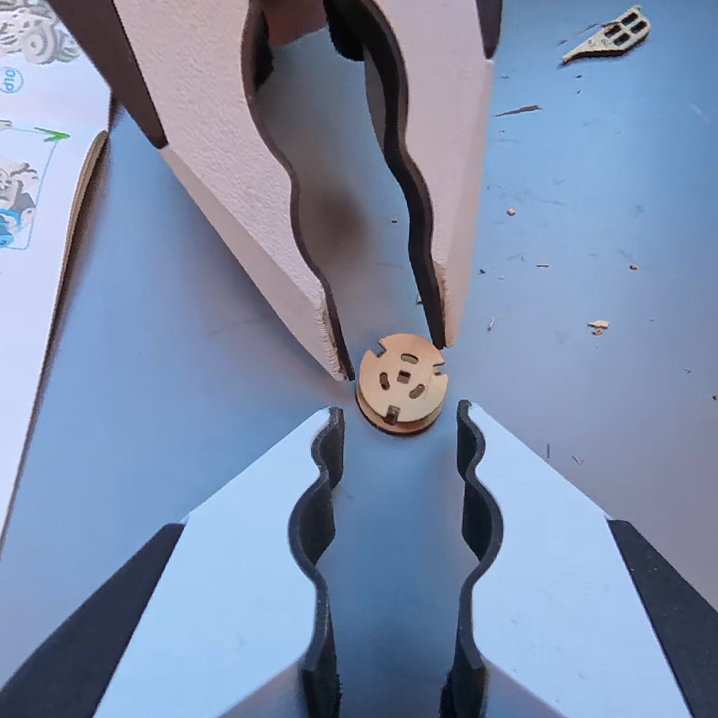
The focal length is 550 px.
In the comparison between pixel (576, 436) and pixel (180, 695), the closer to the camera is pixel (180, 695).
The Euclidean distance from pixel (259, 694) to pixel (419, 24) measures 130 millimeters.
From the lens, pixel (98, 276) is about 174 millimeters away.
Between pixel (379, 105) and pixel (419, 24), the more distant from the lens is pixel (379, 105).
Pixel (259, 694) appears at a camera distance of 62 millimeters.
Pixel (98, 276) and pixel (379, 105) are 93 millimeters apart.
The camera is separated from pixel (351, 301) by 176 millimeters.
